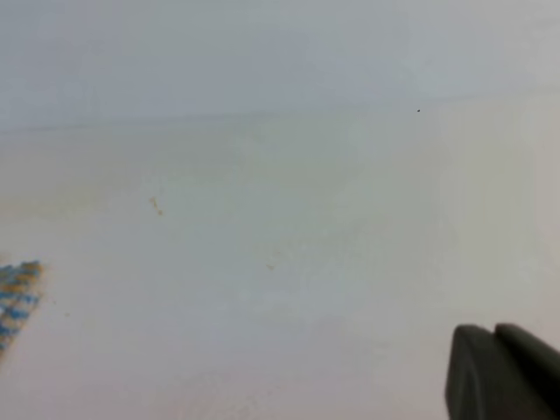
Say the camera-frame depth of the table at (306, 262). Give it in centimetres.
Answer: 38.4 centimetres.
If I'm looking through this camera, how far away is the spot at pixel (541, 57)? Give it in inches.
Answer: 20.1 inches.
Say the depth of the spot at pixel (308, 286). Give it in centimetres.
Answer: 36.9 centimetres.
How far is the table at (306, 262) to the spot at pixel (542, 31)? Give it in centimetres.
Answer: 32.6 centimetres.
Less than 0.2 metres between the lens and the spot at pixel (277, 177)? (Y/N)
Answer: N.
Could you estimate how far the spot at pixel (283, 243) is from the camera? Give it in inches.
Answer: 15.7 inches.
